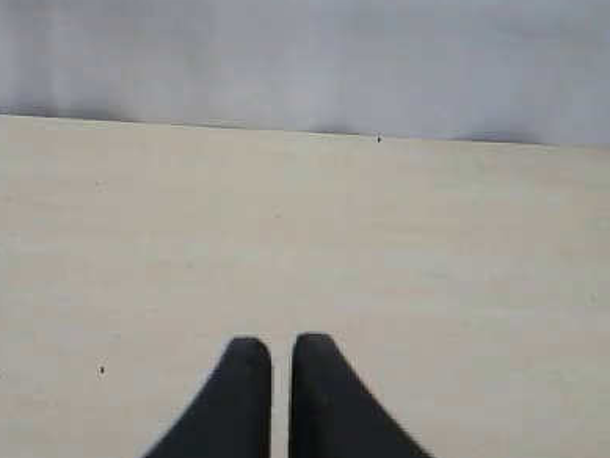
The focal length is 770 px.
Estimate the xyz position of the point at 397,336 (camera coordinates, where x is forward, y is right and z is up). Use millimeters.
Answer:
(478, 56, -65)

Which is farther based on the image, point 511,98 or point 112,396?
point 511,98

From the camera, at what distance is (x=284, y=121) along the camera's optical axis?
2.407 feet

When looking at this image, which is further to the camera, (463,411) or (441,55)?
(441,55)

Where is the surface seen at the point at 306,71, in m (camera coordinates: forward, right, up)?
(0.708, 0.001, 0.145)

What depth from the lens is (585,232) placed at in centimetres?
62.0

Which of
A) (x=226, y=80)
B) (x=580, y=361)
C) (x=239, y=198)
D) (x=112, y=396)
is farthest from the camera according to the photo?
(x=226, y=80)

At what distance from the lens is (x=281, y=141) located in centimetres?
71.7

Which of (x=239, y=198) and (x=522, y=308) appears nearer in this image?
(x=522, y=308)

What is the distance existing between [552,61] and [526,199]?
0.146 metres

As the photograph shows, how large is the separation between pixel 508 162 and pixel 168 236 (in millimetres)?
341

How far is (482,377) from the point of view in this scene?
455mm

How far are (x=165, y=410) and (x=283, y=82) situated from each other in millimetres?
390

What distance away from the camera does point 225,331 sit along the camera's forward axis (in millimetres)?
464

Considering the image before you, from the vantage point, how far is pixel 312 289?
511 millimetres

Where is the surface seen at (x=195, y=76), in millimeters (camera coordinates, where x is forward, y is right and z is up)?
(704, -101, 141)

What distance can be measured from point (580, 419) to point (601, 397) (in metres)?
0.027

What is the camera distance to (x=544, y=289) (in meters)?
0.543

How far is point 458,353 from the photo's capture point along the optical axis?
0.471 metres

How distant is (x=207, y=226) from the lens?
1.864ft

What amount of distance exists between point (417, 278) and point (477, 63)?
0.883 feet

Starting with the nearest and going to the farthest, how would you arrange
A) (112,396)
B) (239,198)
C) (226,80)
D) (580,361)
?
(112,396) → (580,361) → (239,198) → (226,80)

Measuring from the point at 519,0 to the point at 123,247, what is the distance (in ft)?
1.341
